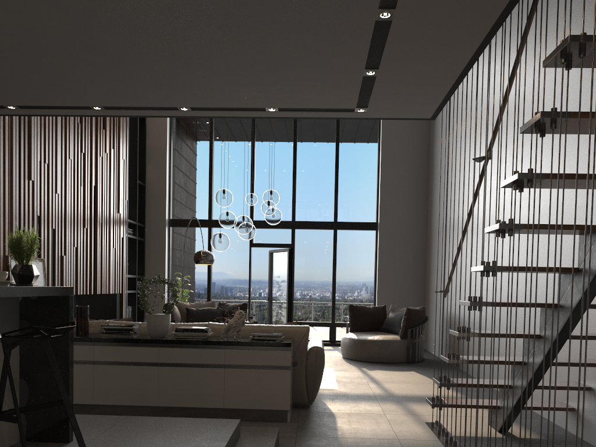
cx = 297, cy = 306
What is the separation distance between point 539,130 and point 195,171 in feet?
29.4

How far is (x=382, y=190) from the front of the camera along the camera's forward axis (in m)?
10.1

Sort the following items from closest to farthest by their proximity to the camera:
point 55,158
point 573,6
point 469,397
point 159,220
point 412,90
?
point 412,90
point 573,6
point 469,397
point 55,158
point 159,220

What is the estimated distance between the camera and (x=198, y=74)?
11.7 ft

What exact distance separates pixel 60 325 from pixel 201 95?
2220 millimetres

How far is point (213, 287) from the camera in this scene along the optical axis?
34.7ft

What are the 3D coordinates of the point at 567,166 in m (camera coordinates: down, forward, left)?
(-1.22, 4.46, -2.36)

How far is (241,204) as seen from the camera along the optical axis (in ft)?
34.4

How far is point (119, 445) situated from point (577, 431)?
2347 millimetres

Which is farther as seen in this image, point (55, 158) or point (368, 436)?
point (55, 158)

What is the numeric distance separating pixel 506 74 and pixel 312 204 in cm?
498

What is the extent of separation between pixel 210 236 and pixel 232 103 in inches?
254

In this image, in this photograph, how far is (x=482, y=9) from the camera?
8.73 feet

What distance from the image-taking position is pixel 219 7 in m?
2.69

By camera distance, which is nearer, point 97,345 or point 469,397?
point 97,345

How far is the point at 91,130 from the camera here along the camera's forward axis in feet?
24.4

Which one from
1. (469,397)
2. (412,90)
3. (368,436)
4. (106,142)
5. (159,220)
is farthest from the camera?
(159,220)

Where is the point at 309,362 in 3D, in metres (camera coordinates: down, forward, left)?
(0.53, 4.81, -0.11)

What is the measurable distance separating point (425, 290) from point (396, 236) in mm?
1235

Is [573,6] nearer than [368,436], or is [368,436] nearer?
[368,436]

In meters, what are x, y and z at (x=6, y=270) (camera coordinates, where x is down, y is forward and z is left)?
(-0.38, 5.44, 3.11)

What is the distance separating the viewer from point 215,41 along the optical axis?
10.1 ft

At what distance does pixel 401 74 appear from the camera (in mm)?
3491
